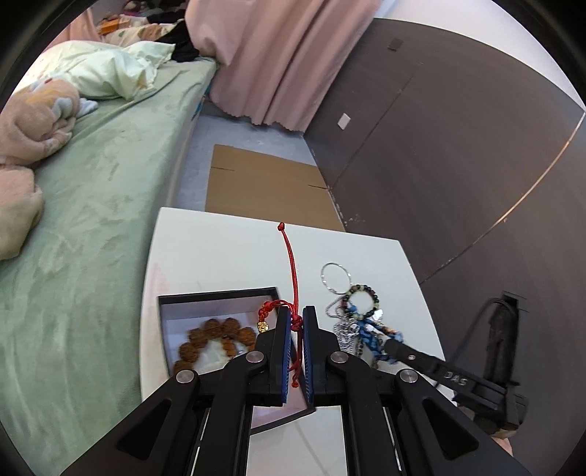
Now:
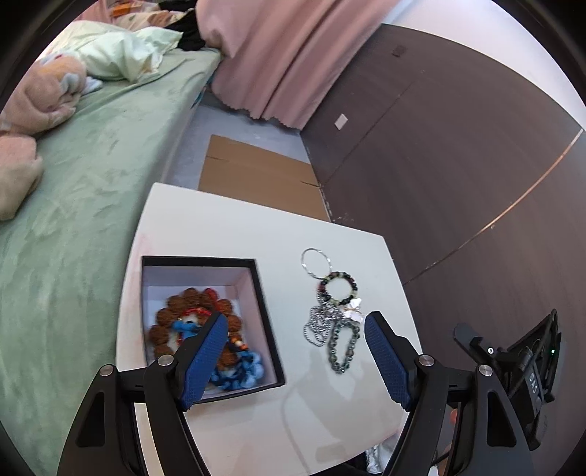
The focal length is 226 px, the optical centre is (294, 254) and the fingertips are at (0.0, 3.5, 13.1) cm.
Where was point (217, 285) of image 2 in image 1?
[238, 313]
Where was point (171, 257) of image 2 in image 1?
[187, 294]
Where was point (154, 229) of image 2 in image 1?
[166, 258]
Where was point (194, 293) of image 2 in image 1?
[215, 324]
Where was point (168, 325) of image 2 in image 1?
[192, 360]
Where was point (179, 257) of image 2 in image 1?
[197, 294]
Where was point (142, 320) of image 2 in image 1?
[165, 356]
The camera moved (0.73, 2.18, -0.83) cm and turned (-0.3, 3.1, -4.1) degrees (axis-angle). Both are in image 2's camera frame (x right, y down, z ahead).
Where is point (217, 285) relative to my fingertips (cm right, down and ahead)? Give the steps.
In image 1: (238, 313)
Lens distortion: small
Without the rotation = (238, 313) rotated by (0.3, -3.1, 4.1) degrees = (221, 308)
Shift in y = 308 - 285 = 23 px
Pixels from centre = 308 - 254 = 54 px
Depth = (focal length * move down - pixels from centre * move ahead) / shift = (226 * 2.18 - 54 * (-0.83)) / 23 = (492.68 - (-44.82)) / 23 = 537.5 / 23 = 23.4 cm
Right of the camera ≈ -8.4 cm
Down from the camera ≈ 3.4 cm
Offset = (right, down, depth) - fingertips = (-8.4, 3.4, 23.4) - (0.0, 3.5, 13.1) = (-8.4, -0.1, 10.3) cm
Would the fingertips close on that exact spot? no
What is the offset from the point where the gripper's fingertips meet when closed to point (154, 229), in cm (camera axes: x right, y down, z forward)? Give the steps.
In image 1: (166, 258)
Lens distortion: too large to triangulate
Depth by eye ≈ 22.2 cm
Right of the camera ≈ -16.0 cm
Down from the camera ≈ -2.9 cm
Offset = (right, down, depth) - fingertips = (-16.0, -2.9, 22.2) - (0.0, 3.5, 13.1) = (-16.0, -6.4, 9.1) cm
Would the fingertips close on that exact spot? no
